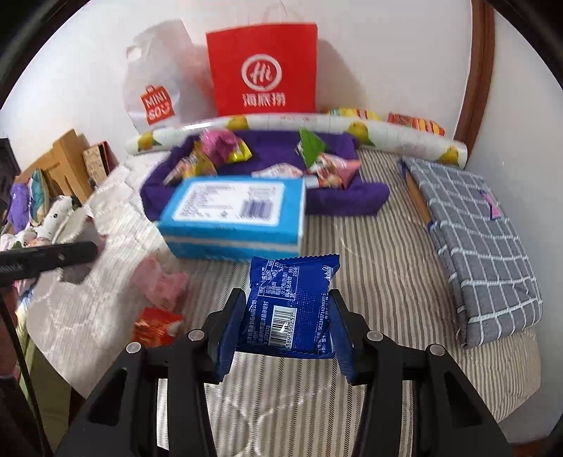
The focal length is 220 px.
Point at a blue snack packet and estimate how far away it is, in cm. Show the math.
Pixel: (286, 313)
Edges: (247, 301), (328, 306)
Apparent size = √((328 - 247)² + (306 - 301)²) = 81 px
Physical size ≈ 4.2 cm
Distance from the camera = focal length · physical size / apparent size = 220 · 4.2 / 81 = 11.4 cm
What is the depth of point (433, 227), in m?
0.26
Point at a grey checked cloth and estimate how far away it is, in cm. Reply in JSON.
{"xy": [460, 208], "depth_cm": 25.6}
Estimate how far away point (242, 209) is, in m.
0.21
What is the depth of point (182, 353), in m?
0.06
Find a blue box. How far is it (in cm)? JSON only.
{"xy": [221, 218], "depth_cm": 20.3}
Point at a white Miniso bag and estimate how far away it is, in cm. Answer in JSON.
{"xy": [167, 89], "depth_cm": 34.6}
